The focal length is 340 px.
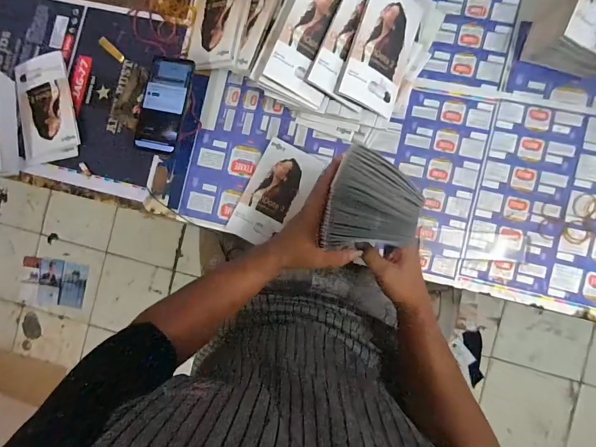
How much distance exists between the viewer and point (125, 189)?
23.76 inches

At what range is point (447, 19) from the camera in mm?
580

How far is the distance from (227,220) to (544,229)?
1.679 feet

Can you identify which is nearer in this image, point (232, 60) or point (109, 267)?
point (232, 60)

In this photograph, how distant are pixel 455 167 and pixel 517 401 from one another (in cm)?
112.4

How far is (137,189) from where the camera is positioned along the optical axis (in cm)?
60.3

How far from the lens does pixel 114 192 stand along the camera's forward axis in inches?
23.68

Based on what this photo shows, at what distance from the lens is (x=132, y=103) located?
575 mm

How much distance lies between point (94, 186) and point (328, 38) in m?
0.472

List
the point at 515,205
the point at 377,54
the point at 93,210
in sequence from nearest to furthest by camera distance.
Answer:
the point at 377,54 → the point at 515,205 → the point at 93,210

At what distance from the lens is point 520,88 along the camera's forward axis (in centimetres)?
57.7

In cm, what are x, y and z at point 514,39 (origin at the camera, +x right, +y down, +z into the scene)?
(34.6, -29.7, 58.0)

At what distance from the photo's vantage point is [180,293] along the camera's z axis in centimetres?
45.6

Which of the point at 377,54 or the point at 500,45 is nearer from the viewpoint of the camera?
the point at 377,54

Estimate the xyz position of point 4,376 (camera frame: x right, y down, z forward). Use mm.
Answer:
(-1240, 643, 1366)

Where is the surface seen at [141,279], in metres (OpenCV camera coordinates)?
(-0.646, 0.232, 1.371)

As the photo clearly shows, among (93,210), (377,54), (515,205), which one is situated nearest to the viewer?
(377,54)

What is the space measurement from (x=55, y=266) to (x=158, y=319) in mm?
1246

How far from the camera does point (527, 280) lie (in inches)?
22.53

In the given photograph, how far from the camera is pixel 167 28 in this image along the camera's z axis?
0.606 m

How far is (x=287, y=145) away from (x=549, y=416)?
1.389m

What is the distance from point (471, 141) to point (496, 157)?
46 mm

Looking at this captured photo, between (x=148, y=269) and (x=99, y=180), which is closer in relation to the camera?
(x=99, y=180)
